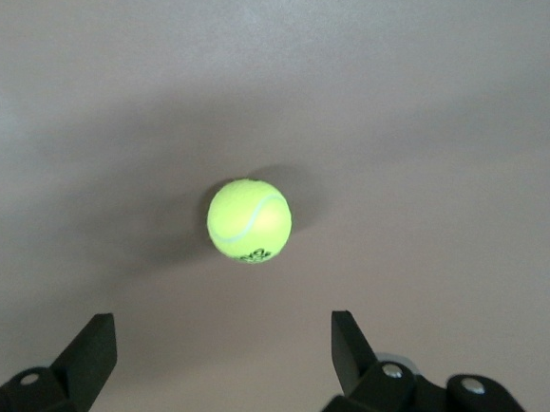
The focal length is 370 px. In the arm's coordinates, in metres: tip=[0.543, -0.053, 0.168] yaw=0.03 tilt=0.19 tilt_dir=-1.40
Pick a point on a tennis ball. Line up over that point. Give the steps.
Tennis ball: at (249, 224)
Spot straight below the gripper: (227, 213)
Offset right in the picture ≈ 0.016 m
Offset up in the picture ≈ -0.005 m
Picture right, in the arm's axes = (cos(yaw), sin(yaw)) = (cos(0.03), sin(0.03)) = (1.000, 0.030)
Picture up, in the arm's axes = (-sin(yaw), cos(yaw)) = (-0.030, 1.000)
Move = offset right × picture right + offset up × picture up = 0.016 × (1.000, 0.030) + (-0.005) × (-0.030, 1.000) = (0.016, -0.005) m
Target = tip + move = (0.543, -0.053) + (0.016, -0.005) = (0.559, -0.058) m
Distance to move = √(0.016² + (-0.005)²) = 0.017 m
Already lined up (within 0.02 m)? 0.017 < 0.02, so yes
